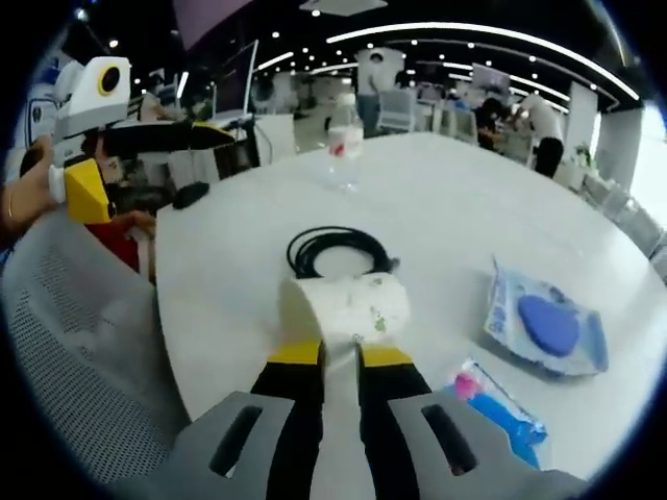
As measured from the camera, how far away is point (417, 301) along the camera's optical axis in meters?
0.207

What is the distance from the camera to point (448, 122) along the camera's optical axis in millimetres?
3109

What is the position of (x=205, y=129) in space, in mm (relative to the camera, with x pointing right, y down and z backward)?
(-122, -108, -157)

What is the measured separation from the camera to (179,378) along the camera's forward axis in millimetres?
137

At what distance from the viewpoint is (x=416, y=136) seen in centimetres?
85.0

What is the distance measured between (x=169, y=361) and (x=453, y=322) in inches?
11.19

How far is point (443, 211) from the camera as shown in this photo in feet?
1.114

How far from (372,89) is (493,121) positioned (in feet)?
6.293

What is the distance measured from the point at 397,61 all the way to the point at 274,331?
4.137 metres

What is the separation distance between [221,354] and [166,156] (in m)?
0.193

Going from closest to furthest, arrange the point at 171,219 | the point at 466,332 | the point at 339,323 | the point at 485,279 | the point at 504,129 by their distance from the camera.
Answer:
the point at 339,323 < the point at 466,332 < the point at 485,279 < the point at 171,219 < the point at 504,129

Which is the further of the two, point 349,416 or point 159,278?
point 159,278

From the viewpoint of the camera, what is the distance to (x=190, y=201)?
0.397 metres

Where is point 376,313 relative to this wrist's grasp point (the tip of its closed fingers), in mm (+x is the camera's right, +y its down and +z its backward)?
(13, -14, -4)

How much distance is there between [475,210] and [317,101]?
16.344 ft

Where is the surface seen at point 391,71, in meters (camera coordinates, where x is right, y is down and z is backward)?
(0.845, -2.773, -2.630)

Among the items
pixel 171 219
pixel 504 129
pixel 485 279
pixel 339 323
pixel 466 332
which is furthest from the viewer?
pixel 504 129

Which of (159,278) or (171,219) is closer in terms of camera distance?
(159,278)

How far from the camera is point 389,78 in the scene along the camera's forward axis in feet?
8.662

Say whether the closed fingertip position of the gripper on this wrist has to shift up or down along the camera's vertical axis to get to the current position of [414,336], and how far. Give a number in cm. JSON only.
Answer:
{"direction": "down", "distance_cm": 2.6}

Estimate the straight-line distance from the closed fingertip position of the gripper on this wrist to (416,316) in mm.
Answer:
92

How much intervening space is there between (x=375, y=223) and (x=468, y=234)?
14.3cm

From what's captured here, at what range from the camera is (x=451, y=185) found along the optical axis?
427 mm

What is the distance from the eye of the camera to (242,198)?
1.315 ft

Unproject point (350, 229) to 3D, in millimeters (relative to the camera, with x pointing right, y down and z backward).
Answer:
(16, -21, -278)

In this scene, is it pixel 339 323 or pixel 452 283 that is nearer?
pixel 339 323

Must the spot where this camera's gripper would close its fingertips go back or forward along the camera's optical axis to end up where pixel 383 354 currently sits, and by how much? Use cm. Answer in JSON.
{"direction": "back", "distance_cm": 3.3}
